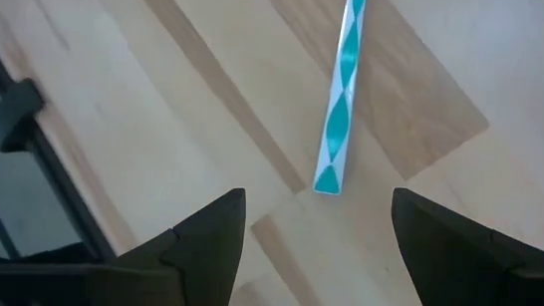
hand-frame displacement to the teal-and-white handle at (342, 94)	Right: 0.015 m, up: 0.024 m, forward: 0.061 m.
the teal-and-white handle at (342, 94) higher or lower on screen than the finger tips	Higher.
